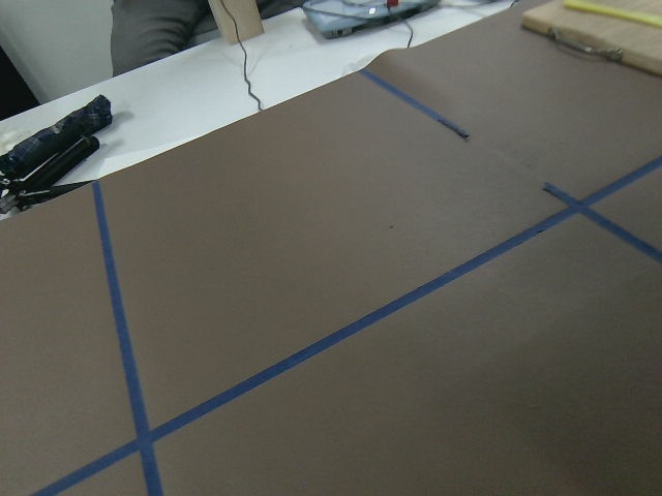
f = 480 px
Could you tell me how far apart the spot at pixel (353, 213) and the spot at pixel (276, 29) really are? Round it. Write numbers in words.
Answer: ninety centimetres
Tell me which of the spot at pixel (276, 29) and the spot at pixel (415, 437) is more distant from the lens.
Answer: the spot at pixel (276, 29)
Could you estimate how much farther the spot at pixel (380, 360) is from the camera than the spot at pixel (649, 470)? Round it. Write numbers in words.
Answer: nine centimetres
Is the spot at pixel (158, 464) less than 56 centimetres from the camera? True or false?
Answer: true
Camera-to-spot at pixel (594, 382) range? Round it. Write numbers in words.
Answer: thirty-one centimetres
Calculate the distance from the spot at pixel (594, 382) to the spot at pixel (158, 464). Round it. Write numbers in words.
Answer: thirty centimetres
